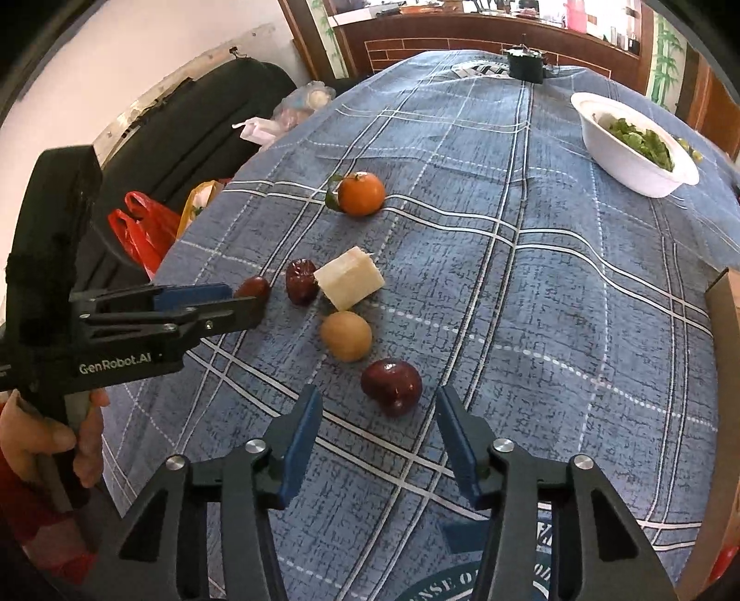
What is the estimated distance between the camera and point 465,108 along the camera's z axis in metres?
0.255

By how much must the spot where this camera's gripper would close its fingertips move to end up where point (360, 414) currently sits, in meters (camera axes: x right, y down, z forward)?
(-0.009, 0.014, 0.014)

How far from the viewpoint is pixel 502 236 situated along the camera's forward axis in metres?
0.170

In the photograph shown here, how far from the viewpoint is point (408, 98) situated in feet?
0.935

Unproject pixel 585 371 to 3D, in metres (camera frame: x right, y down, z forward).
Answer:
(0.113, 0.029, 0.122)

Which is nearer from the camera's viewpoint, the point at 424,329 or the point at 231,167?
the point at 424,329

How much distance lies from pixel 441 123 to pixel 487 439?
29.8 centimetres

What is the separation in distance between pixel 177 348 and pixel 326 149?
0.250 meters

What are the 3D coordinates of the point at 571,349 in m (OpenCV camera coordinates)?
(0.107, 0.017, 0.129)

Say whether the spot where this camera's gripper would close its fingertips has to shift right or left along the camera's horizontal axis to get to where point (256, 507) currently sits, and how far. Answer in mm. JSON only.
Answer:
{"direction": "left", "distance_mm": 29}

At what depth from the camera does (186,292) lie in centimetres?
16.5

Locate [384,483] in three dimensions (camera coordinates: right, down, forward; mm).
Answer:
(4, 82, 124)

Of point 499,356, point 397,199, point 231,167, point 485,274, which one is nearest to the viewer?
point 499,356

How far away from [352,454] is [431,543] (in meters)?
0.063

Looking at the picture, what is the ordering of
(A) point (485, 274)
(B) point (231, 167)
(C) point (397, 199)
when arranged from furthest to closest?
(B) point (231, 167)
(C) point (397, 199)
(A) point (485, 274)

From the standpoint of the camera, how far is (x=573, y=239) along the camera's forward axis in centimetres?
15.3

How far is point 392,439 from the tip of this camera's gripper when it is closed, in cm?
2.6

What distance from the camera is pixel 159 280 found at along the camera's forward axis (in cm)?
23.2

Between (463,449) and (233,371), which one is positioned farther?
(233,371)

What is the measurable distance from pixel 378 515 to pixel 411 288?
0.129m

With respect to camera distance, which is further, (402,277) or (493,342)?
(402,277)

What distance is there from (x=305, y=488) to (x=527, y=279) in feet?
0.566

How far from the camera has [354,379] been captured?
0.153 metres

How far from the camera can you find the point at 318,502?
12.4 cm

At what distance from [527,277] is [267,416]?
0.175 metres

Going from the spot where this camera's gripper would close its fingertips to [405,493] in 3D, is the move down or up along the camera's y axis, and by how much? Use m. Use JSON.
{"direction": "down", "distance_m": 0.049}

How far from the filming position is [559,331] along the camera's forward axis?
13.5 cm
